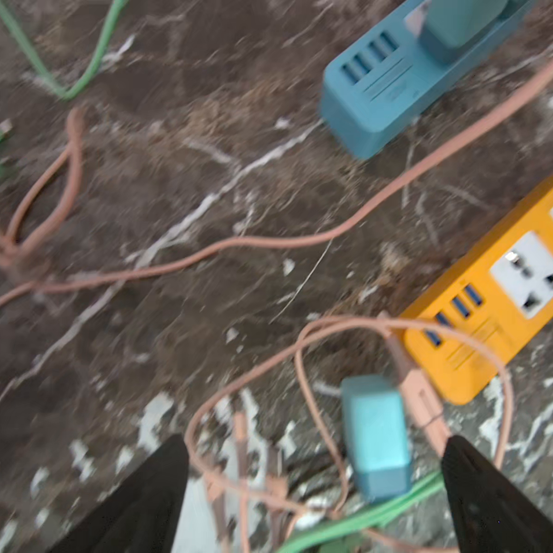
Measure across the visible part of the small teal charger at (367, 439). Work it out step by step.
Physical size ≈ 3.1 cm
Edges: (345, 443), (407, 432)
Apparent size = √((407 - 345)² + (443 - 432)²) = 63 px
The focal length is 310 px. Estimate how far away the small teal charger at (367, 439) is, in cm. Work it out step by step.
Depth = focal length × physical size / apparent size = 310 × 3.1 / 63 = 15.3 cm
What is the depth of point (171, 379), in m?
0.184
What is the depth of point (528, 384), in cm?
19.6
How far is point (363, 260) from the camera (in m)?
0.199
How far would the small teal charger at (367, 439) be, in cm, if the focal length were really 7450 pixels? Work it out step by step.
Depth = focal length × physical size / apparent size = 7450 × 3.1 / 63 = 366.6 cm
